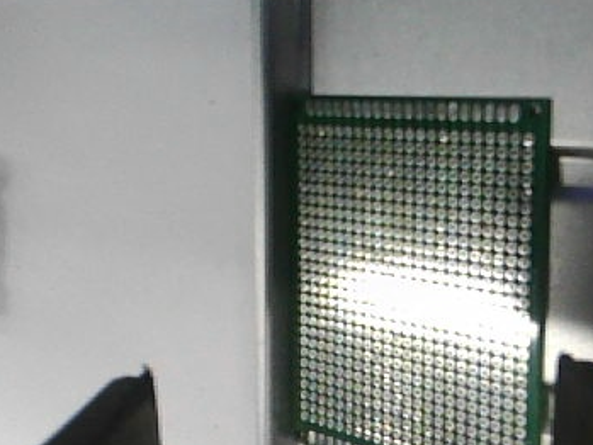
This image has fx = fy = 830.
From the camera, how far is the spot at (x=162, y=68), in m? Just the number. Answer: 0.214
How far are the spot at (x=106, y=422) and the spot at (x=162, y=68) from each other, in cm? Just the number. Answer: 13.1
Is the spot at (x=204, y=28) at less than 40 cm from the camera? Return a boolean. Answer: True
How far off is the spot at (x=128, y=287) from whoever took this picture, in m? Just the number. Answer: 0.236
